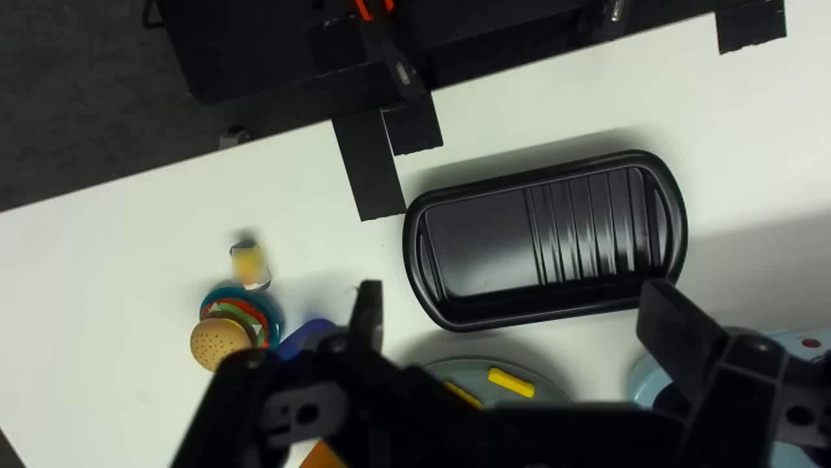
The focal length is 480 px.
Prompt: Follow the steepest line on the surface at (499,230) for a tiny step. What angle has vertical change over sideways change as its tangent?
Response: 2 degrees

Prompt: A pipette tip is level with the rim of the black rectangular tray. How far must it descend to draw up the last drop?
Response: 1.1 inches

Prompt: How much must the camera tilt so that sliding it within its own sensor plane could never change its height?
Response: 21 degrees

